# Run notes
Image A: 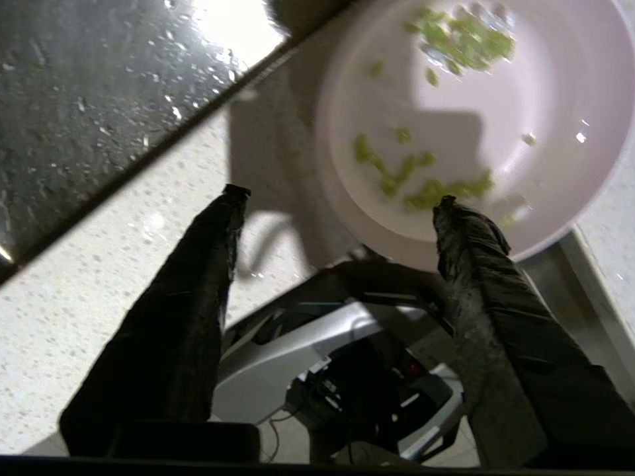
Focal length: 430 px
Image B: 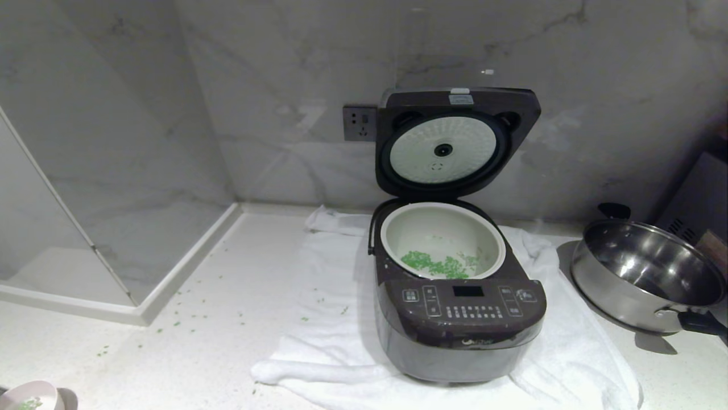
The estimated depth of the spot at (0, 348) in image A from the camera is 27 cm.
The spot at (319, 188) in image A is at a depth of 23 cm.
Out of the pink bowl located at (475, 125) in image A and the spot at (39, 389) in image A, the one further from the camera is the spot at (39, 389) in image A.
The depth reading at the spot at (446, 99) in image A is 21 cm.
